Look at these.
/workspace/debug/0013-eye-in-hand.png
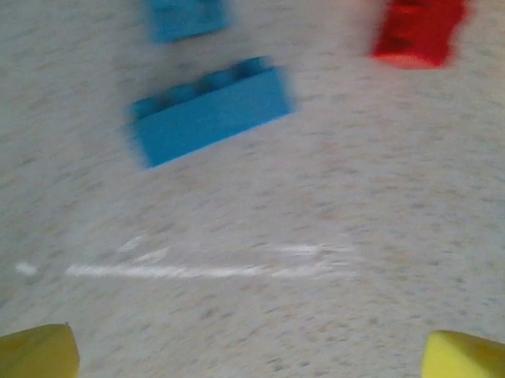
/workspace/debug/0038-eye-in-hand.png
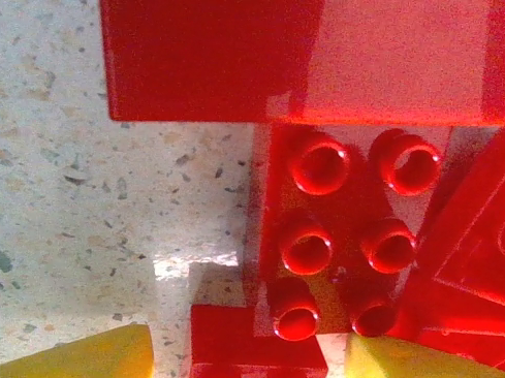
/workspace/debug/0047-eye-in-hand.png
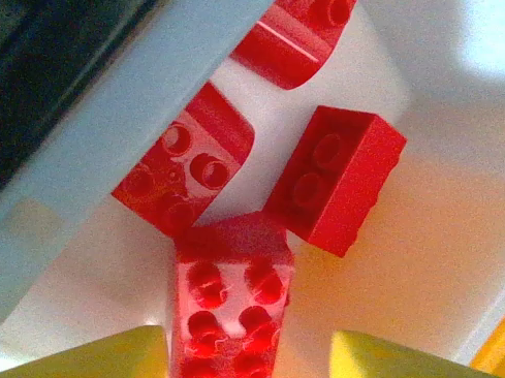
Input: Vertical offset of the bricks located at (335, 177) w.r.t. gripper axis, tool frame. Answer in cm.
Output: In the gripper frame, the vertical correction needed to align with the bricks located at (335, 177) is 2.2 centimeters up.
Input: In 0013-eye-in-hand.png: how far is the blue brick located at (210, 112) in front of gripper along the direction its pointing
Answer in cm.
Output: The axial distance from the jaws to the blue brick located at (210, 112) is 8.3 centimeters.
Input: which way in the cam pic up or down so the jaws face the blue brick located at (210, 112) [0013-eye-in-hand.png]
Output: Judging by the wrist camera, the tool tip reaches alignment with the blue brick located at (210, 112) by moving up.
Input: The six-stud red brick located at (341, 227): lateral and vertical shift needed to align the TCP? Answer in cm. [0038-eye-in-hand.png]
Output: Aiming the tool tip at the six-stud red brick located at (341, 227) without moving forward requires 1.7 centimeters to the right and 3.5 centimeters up.
